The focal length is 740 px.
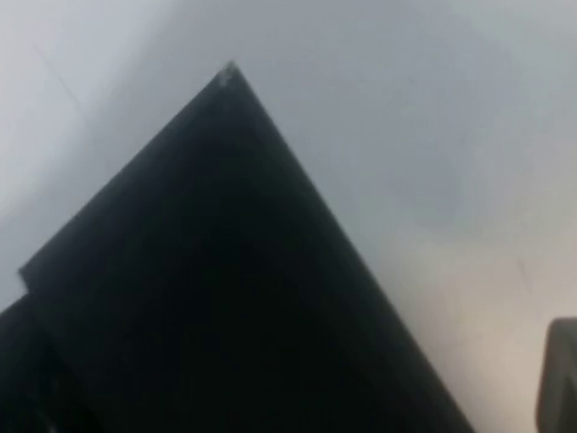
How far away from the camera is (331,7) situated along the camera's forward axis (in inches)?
8.27

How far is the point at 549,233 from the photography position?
19.1cm

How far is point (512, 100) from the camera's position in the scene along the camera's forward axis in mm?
194

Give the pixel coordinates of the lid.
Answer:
[210,347]

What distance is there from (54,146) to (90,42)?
0.035 metres

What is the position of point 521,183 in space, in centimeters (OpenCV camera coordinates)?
(6.1, -0.9, 19.3)

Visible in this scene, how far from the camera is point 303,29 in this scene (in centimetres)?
21.3

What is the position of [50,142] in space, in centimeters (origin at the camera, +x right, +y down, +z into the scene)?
(-7.6, -2.4, 24.2)

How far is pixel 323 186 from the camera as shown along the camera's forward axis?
21.2 centimetres

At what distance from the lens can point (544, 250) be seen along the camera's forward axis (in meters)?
0.191

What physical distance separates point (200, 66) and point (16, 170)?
0.073 meters

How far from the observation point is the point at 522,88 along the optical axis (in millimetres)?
193

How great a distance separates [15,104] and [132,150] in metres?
0.045

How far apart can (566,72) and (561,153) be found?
0.80 inches

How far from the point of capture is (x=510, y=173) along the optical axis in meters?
0.194
